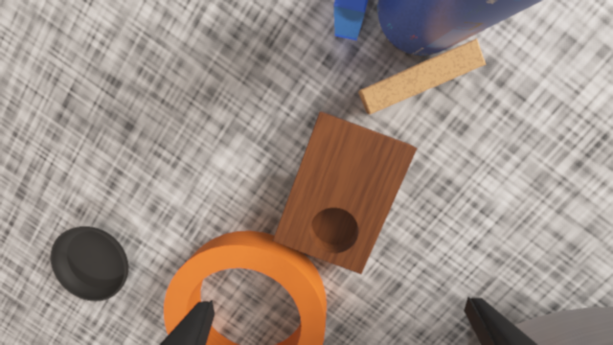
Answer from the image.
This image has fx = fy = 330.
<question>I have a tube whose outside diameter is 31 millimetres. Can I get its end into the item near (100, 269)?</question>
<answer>Yep.</answer>
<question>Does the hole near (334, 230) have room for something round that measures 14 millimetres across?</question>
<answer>Yep.</answer>
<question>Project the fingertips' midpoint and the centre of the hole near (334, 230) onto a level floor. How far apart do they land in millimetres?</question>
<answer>~4 millimetres.</answer>
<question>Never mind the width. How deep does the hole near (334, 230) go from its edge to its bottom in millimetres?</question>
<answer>~13 millimetres.</answer>
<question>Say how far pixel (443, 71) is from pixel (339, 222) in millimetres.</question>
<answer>~106 millimetres.</answer>
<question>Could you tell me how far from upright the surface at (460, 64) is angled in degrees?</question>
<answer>~90°.</answer>
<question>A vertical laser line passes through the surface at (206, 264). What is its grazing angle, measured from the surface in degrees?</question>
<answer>~90°.</answer>
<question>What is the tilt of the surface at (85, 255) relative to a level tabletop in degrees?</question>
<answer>~0°.</answer>
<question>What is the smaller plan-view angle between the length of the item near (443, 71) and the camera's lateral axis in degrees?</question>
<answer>~24°.</answer>
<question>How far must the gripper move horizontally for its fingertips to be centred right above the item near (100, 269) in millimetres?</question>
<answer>~178 millimetres.</answer>
